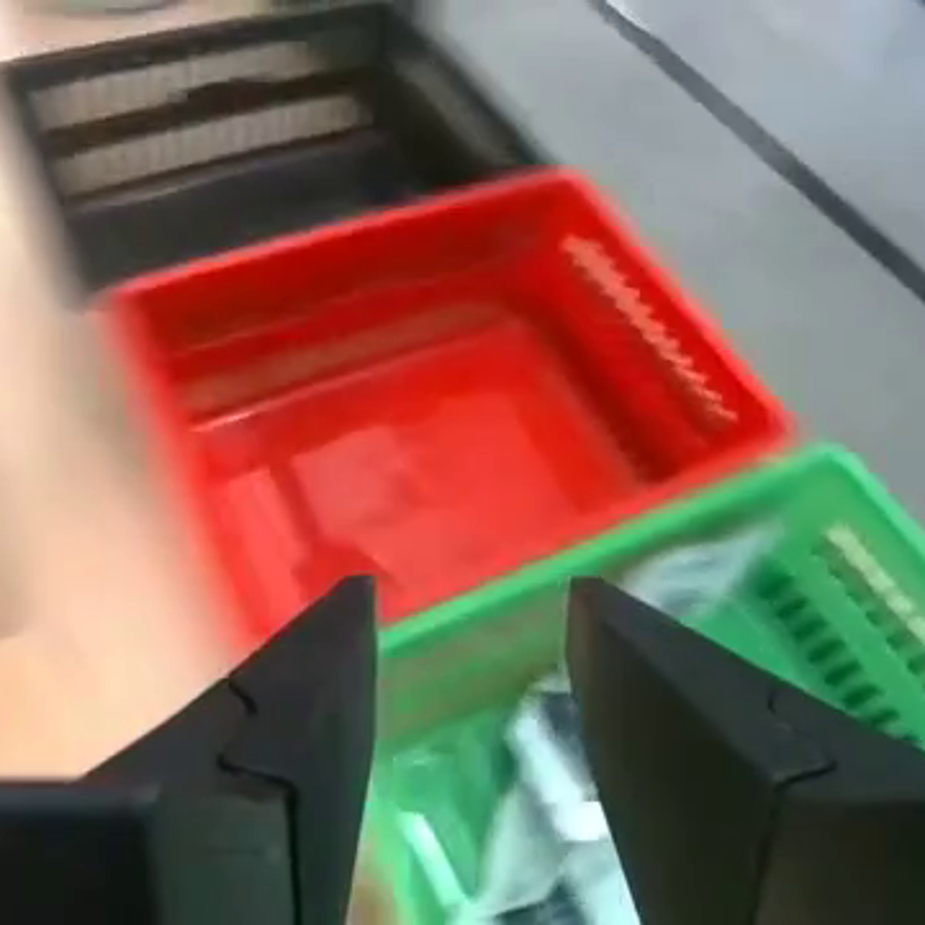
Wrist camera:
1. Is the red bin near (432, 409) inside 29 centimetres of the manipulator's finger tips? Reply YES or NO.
YES
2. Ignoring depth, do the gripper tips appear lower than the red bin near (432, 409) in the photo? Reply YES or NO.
YES
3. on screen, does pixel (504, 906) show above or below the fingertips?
below
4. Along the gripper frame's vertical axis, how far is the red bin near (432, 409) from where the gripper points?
down: 2.4 centimetres
